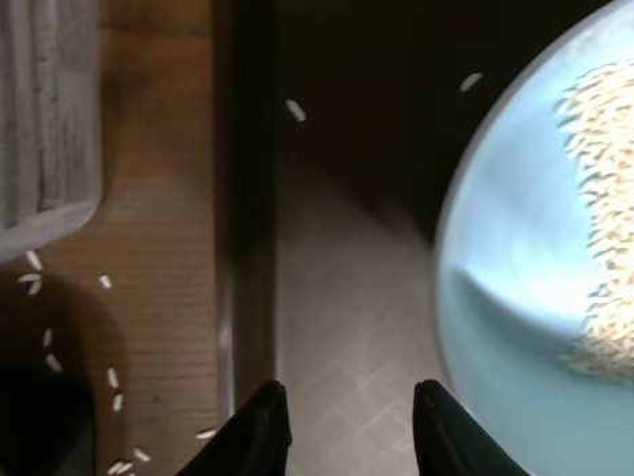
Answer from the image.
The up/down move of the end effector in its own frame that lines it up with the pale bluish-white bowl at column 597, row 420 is 44 mm down.
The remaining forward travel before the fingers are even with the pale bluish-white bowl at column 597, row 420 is 35 mm.
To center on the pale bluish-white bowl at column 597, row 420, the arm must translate right.
